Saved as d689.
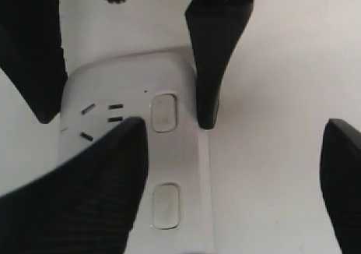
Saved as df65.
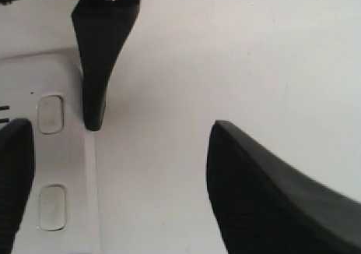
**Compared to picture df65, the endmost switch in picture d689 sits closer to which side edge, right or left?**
right

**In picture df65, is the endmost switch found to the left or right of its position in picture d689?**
left

